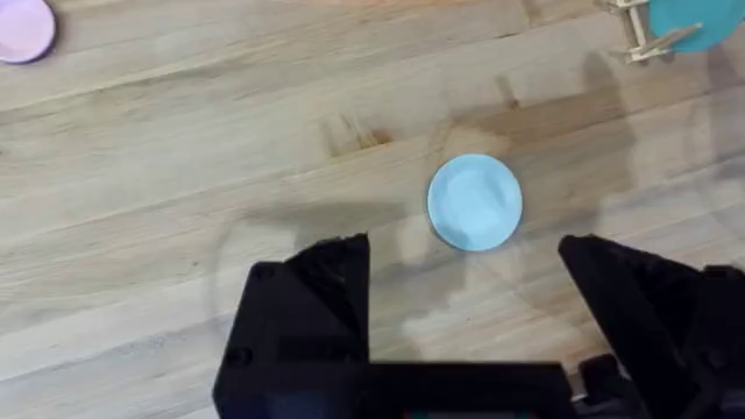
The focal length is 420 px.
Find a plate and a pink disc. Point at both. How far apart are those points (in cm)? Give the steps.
Plate: pixel (474, 196), depth ~ 50.3 cm
Pink disc: pixel (27, 18), depth ~ 45.5 cm
Gap in the image plane ~ 52.7 cm
Depth gap = 50.3 - 45.5 = 4.8 cm
Straight-line distance = sqrt(gap in the image plane**2 + depth gap**2) = sqrt(52.7**2 + 4.8**2) = 52.9 cm
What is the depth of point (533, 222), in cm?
51.4
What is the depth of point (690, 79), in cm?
54.7
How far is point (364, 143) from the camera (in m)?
0.50
